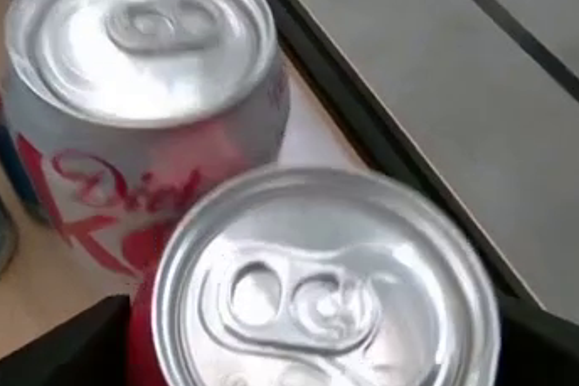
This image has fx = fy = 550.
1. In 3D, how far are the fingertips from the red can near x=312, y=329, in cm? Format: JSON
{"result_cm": 2.5}
